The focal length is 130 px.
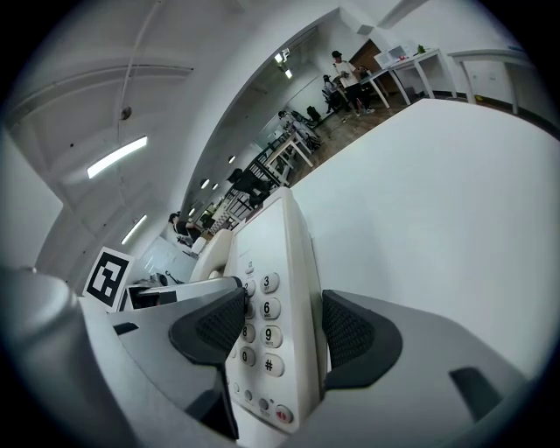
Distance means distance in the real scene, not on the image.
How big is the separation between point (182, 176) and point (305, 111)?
5.954 metres

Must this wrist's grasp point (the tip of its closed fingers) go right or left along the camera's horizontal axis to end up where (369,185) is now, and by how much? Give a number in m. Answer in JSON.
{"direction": "right", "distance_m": 0.121}

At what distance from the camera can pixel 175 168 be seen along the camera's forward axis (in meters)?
3.123

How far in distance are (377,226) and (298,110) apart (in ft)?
24.295

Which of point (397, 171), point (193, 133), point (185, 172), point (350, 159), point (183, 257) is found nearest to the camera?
point (397, 171)

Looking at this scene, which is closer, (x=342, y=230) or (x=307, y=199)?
(x=342, y=230)

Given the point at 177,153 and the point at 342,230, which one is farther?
the point at 177,153

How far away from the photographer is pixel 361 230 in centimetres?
12.5

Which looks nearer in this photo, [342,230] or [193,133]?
[342,230]

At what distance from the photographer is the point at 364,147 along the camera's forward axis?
19.8 centimetres

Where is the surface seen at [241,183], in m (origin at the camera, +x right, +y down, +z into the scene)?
(-0.714, -0.769, 2.306)

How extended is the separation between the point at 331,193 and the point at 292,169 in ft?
12.712

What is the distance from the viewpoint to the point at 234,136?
5723 mm

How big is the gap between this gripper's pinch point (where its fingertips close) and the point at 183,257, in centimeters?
581.0

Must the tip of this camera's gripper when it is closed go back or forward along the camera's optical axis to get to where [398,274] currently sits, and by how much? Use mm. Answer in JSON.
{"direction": "back", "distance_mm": 29}

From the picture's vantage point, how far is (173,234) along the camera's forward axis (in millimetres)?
4418

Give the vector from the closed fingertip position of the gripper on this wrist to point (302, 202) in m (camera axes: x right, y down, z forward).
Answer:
(0.048, -0.097, 0.147)

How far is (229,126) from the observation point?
5302 mm

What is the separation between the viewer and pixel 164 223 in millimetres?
4196

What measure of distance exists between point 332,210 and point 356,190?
0.044 meters

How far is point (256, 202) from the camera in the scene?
106.25 inches

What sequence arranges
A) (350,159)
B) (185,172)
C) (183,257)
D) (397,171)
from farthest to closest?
1. (183,257)
2. (185,172)
3. (350,159)
4. (397,171)

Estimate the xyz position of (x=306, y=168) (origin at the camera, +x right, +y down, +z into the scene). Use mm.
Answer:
(577, -1284, 2822)

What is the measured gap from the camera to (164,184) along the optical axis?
11.508 feet

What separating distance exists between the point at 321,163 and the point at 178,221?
310.8 centimetres

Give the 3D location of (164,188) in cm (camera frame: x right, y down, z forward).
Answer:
(-408.1, -128.6, 365.2)

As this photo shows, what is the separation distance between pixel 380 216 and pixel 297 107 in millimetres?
7389
